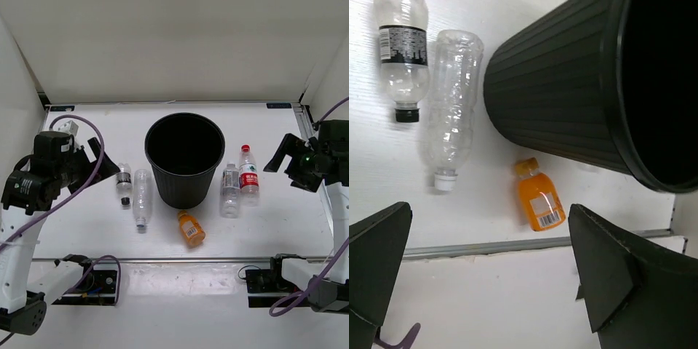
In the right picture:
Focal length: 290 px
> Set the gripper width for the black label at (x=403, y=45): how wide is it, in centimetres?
~5.3cm
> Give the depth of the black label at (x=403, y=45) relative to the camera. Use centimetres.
~32.9cm
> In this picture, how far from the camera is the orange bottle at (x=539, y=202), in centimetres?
~46.0cm
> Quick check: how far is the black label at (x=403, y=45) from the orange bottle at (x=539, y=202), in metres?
~0.292m
